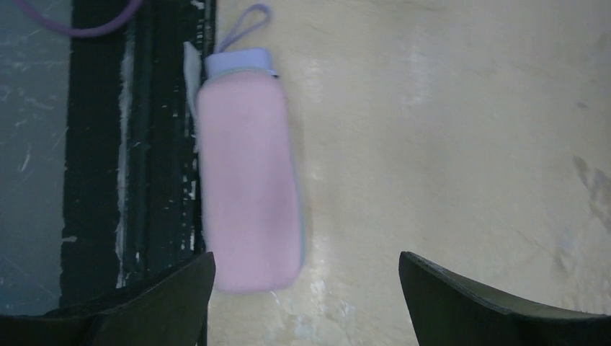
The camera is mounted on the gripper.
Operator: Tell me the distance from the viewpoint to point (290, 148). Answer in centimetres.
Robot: Roughly 24.9 cm from the viewpoint.
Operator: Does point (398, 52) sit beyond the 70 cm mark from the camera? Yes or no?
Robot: no
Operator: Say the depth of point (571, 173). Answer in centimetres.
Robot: Approximately 31.9 cm.
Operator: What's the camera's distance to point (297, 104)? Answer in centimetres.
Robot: Looks like 29.4 cm.
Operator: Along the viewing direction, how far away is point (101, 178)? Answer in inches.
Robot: About 10.7 in from the camera.
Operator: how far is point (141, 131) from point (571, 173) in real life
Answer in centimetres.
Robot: That's roughly 42.3 cm.
